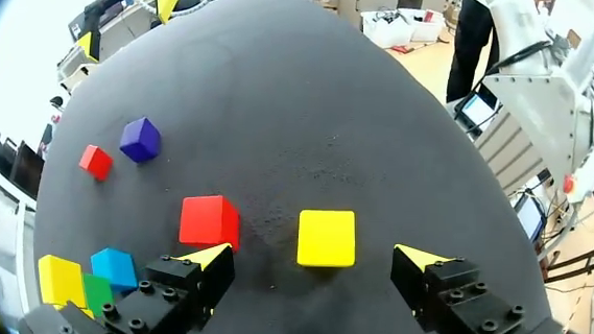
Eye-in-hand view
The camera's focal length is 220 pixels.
Which way along the image's horizontal axis does the red cube located at (209, 221) need to go to meet the loose yellow cube located at (325, 239)? Reply with left or right.
=> Right
Is the width of the loose yellow cube located at (325, 239) larger than 0.013 m? (Y/N)
=> Y
